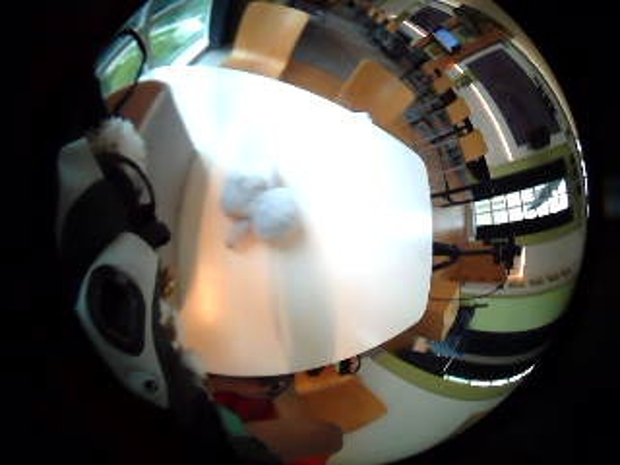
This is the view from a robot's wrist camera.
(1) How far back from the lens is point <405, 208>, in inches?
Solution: 18.4 in
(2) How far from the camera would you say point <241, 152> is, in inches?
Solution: 10.6 in
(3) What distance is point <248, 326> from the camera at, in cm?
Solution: 23.9 cm
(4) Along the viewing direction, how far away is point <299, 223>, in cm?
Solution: 30.7 cm
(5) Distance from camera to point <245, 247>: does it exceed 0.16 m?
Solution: yes
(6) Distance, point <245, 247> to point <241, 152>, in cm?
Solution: 19.8 cm
